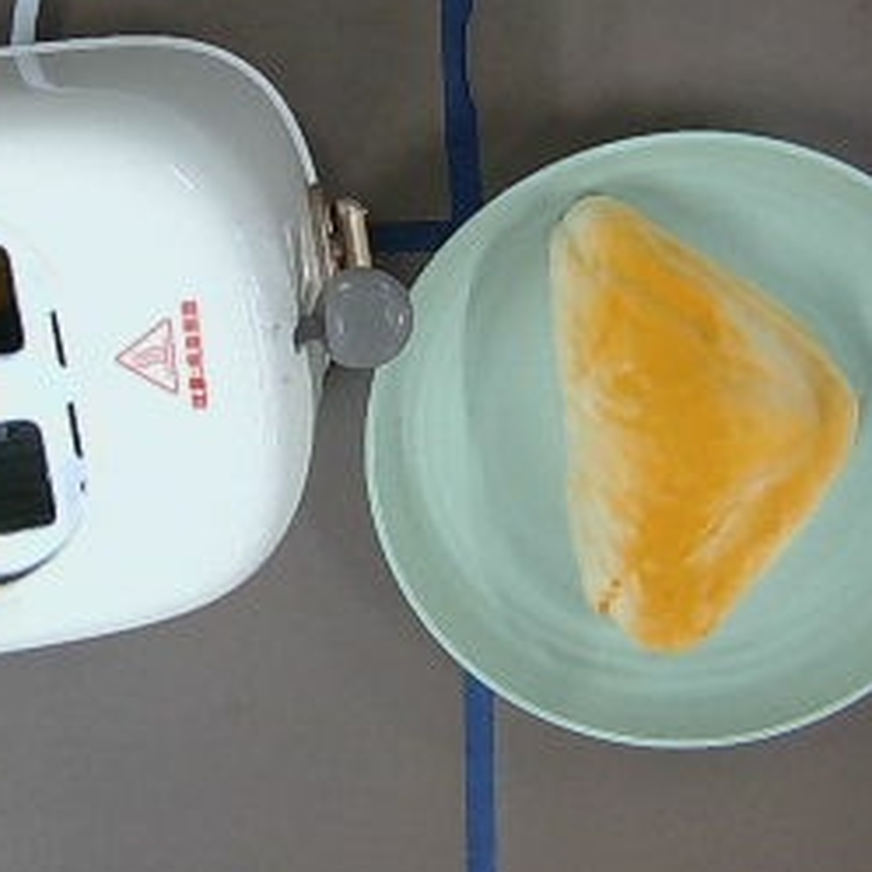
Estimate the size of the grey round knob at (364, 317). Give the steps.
Actual size ~ 2.4 cm
Edge pixels: (364, 267), (364, 365)
Apparent size = 365 - 267 = 98 px
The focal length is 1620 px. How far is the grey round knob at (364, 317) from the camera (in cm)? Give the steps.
Depth = focal length * actual size / apparent size = 1620 * 2.4 / 98 = 39.7 cm
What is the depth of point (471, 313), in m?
0.509
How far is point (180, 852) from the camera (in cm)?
55.5
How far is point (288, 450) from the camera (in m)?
0.371
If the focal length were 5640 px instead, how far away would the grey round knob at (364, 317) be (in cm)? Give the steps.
Depth = focal length * actual size / apparent size = 5640 * 2.4 / 98 = 138.1 cm
